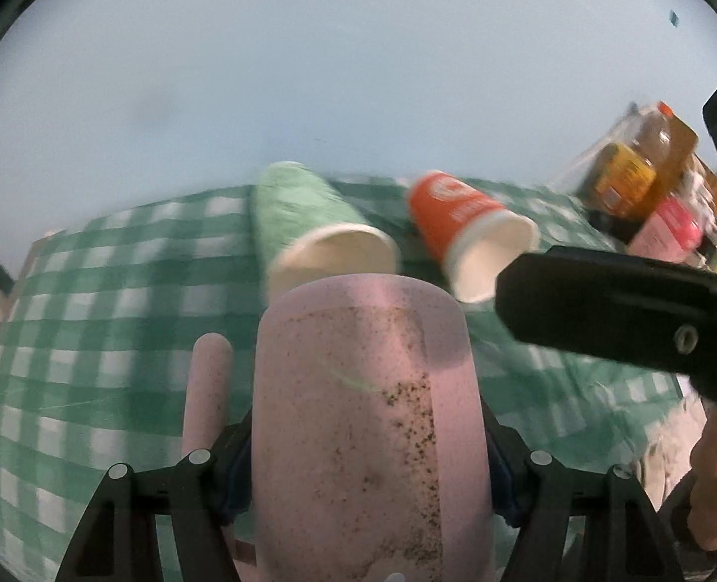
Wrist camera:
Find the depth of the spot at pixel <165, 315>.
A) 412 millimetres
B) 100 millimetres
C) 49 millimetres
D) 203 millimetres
D
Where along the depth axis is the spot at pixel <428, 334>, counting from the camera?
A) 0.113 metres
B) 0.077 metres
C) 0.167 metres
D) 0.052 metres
B
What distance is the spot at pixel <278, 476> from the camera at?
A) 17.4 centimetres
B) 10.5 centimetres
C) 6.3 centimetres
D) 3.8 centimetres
C
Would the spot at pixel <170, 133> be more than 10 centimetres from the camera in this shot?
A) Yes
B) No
A
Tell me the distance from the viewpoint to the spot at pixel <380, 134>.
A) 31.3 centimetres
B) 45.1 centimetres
A
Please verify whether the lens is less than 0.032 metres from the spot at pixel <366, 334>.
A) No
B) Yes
A
